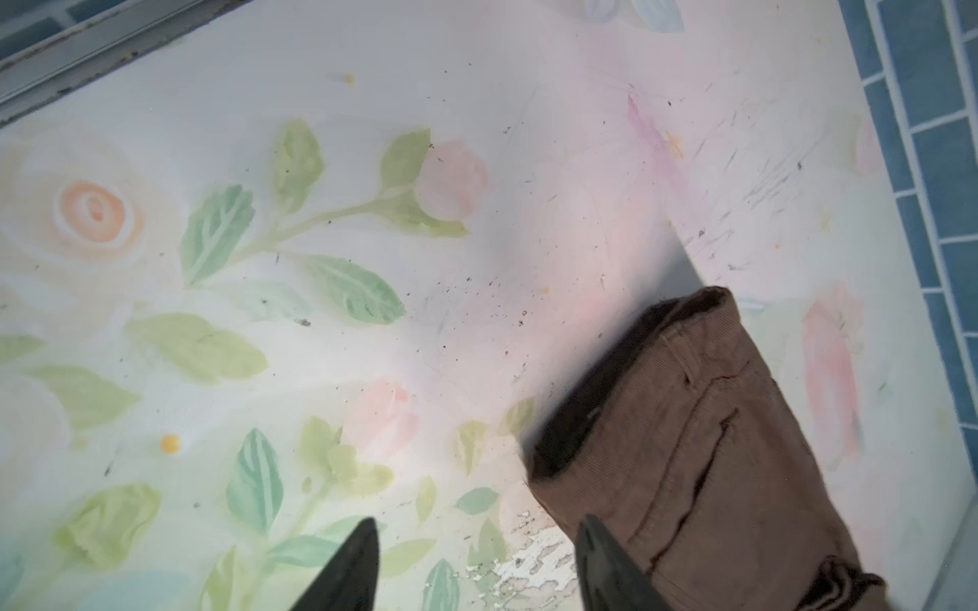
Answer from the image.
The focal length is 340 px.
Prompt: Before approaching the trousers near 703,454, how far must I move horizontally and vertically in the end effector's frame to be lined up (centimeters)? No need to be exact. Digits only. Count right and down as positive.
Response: 18, 11

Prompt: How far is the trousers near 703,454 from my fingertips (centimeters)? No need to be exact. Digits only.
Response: 24

